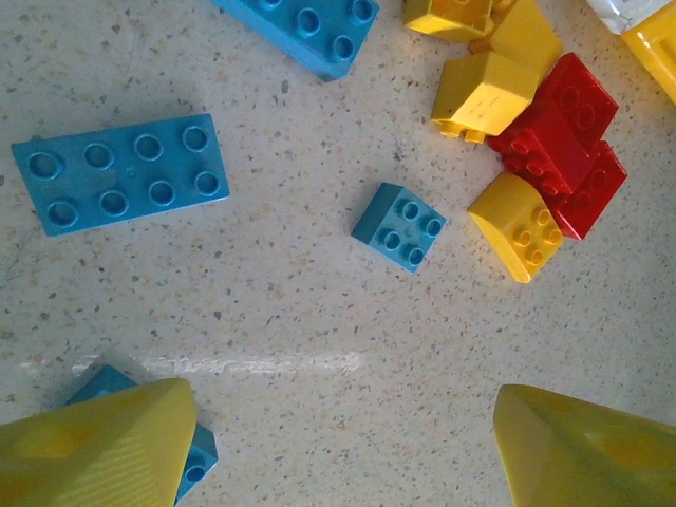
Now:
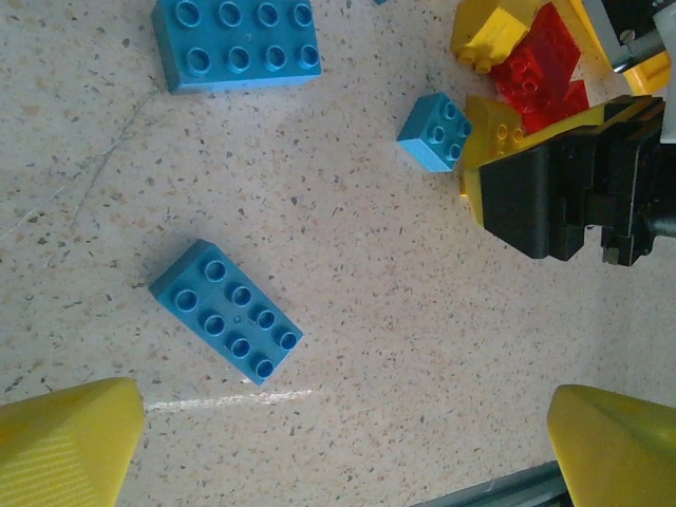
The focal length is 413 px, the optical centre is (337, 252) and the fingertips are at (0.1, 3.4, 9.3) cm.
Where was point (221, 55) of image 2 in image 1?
[91, 201]
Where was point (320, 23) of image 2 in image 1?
[245, 120]
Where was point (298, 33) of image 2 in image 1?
[193, 158]
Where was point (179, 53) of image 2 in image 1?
[39, 207]
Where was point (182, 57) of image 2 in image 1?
[43, 213]
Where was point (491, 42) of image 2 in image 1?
[480, 117]
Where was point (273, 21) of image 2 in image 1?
[156, 153]
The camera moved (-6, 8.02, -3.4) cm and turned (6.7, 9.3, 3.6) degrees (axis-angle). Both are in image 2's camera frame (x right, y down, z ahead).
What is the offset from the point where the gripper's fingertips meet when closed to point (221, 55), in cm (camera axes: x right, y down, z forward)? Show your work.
In image 1: (91, 201)
Lens distortion: small
With the camera's turn undone = (91, 201) rotated by (-6.7, -9.3, -3.6) degrees = (-10, 266)
Shift in x = -10 − 221 = -231 px
Pixels from centre = -10 − 337 = -347 px
Depth = (focal length × move right − pixels from centre × move ahead) ÷ shift = (413 × (-6) − (-347) × (-3.4)) ÷ (-231) = (-2478 − 1179.8) ÷ (-231) = -3657.8 ÷ (-231) = 15.8 cm
Right of the camera ≈ -4.5 cm
Down from the camera ≈ -7.7 cm
Offset = (right, down, depth) − fingertips = (-4.5, -7.7, 15.8) − (0.1, 3.4, 9.3) = (-4.6, -11.1, 6.5) cm
Between the fingers? no
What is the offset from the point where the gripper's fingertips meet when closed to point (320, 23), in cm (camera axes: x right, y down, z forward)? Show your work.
In image 1: (245, 120)
Lens distortion: small
With the camera's turn undone = (245, 120) rotated by (-6.7, -9.3, -3.6) degrees = (168, 174)
Shift in x = 168 − 320 = -152 px
Pixels from centre = 168 − 337 = -169 px
Depth = (focal length × move right − pixels from centre × move ahead) ÷ shift = (413 × (-6) − (-169) × (-3.4)) ÷ (-152) = (-2478 − 574.6) ÷ (-152) = -3052.6 ÷ (-152) = 20.1 cm
Right of the camera ≈ -0.9 cm
Down from the camera ≈ -11.3 cm
Offset = (right, down, depth) − fingertips = (-0.9, -11.3, 20.1) − (0.1, 3.4, 9.3) = (-1.0, -14.7, 10.8) cm
Between the fingers? no
